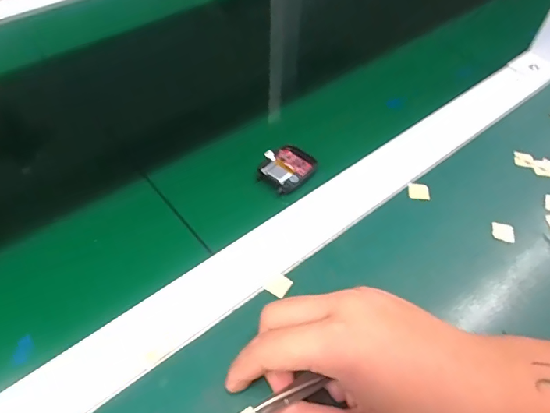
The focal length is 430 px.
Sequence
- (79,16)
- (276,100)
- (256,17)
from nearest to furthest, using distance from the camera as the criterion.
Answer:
(79,16)
(276,100)
(256,17)

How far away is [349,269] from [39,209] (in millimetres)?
993

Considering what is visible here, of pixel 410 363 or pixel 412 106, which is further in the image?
pixel 412 106

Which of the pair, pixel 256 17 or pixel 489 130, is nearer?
pixel 489 130

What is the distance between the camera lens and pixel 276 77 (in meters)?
0.899

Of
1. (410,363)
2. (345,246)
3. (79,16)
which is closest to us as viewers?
(410,363)

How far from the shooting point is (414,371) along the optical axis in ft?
0.667

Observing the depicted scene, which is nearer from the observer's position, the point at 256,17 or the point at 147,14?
the point at 147,14

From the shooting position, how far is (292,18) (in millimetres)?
795

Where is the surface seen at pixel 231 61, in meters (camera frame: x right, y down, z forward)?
(-0.113, -0.378, 1.131)

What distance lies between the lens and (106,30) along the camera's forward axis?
588mm

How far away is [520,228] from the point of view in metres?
0.340

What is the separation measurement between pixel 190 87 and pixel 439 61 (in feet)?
2.517

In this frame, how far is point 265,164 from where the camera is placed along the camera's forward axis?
0.363m

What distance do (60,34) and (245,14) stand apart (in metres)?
0.588

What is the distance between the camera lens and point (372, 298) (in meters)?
0.233

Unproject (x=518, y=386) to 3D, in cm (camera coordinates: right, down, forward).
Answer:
(11.5, 8.5, 20.5)

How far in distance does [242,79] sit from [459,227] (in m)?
0.915

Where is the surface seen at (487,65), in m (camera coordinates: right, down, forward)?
(0.243, -0.160, 0.495)

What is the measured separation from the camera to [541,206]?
1.161 feet

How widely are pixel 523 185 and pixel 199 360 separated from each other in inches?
11.64

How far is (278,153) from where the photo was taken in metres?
0.370

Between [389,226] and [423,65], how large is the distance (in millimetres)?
319
